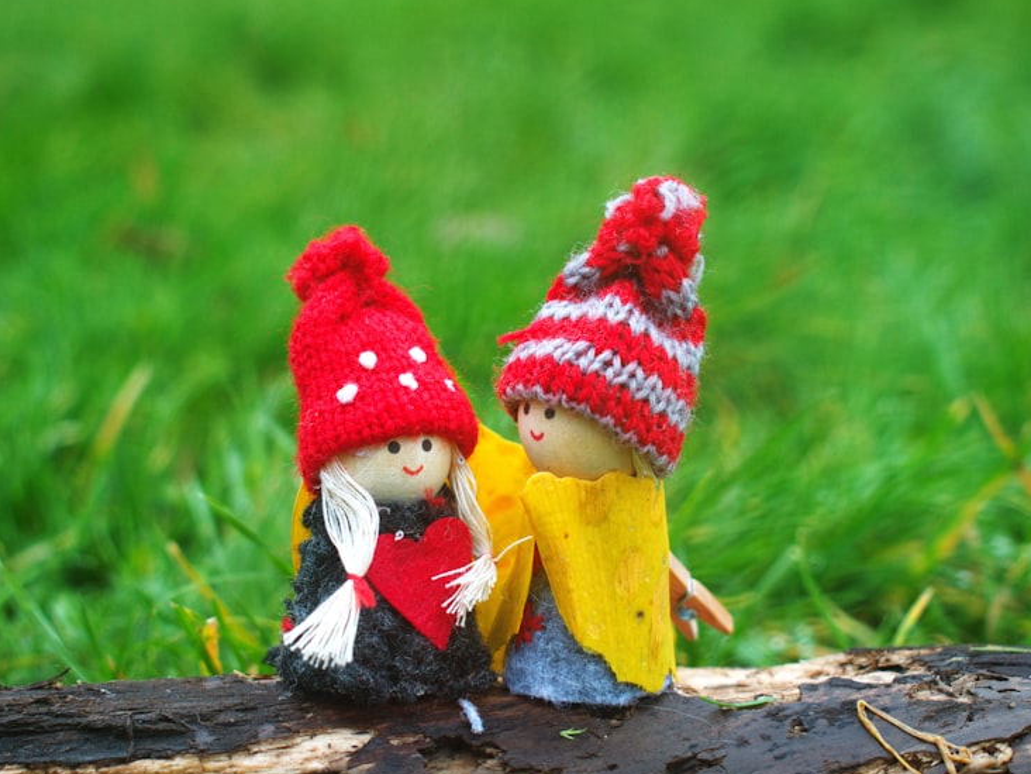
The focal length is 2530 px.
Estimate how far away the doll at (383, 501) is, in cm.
50.1
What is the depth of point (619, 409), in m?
0.50
